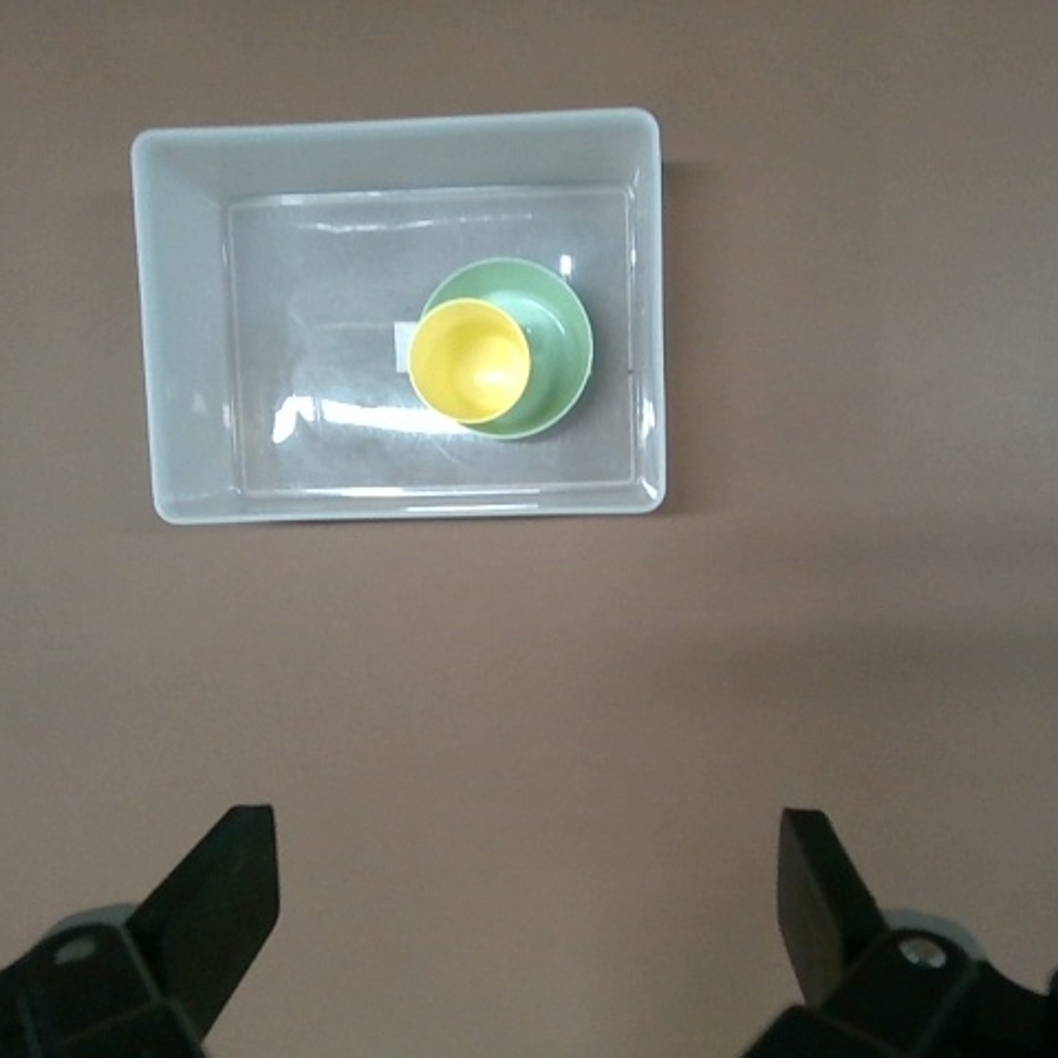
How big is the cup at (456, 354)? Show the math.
Real span ≈ 7.7 cm
Edges: (414, 333), (525, 388)
Apparent span = √((525 - 414)² + (388 - 333)²) = 124 px
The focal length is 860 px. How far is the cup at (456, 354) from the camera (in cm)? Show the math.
Depth = focal length × real span / apparent span = 860 × 7.7 / 124 = 53.4 cm
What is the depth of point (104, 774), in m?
0.652
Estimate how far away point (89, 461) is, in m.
0.632
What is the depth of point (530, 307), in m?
0.587
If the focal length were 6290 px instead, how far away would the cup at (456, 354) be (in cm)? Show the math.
Depth = focal length × real span / apparent span = 6290 × 7.7 / 124 = 390.6 cm
